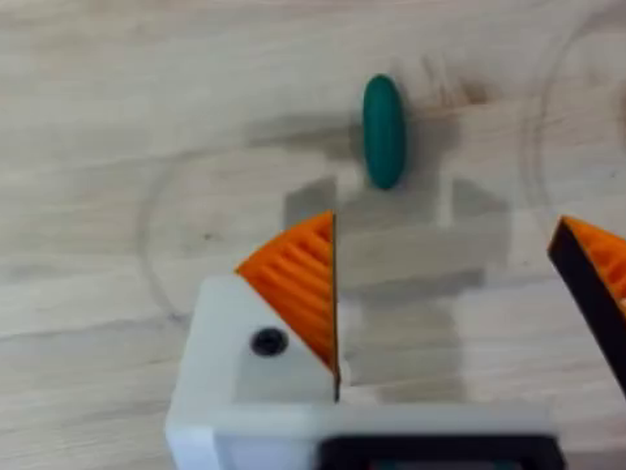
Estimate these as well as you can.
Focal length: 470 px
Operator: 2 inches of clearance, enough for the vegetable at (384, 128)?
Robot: yep
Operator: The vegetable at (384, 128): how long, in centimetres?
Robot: about 8.9 centimetres
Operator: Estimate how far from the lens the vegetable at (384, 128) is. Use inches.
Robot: about 14.8 inches
